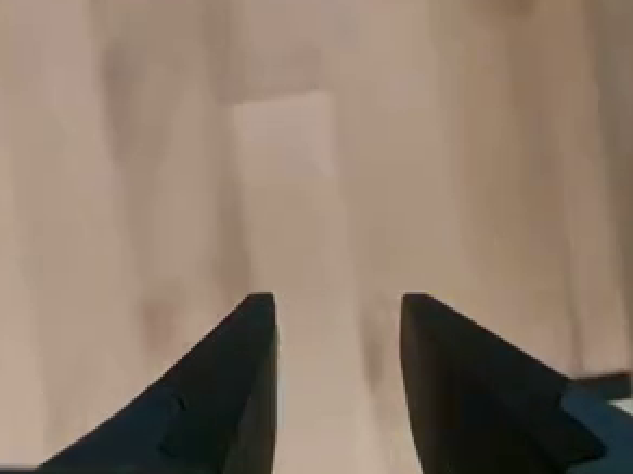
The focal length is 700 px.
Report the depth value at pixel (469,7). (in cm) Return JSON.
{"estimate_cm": 30}
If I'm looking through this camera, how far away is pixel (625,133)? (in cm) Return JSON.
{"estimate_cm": 30}
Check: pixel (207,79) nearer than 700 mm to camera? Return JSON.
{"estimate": true}
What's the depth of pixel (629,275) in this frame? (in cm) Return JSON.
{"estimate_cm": 31}
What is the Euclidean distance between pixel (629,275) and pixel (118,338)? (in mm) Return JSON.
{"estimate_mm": 219}
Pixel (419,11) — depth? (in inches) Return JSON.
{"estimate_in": 12}
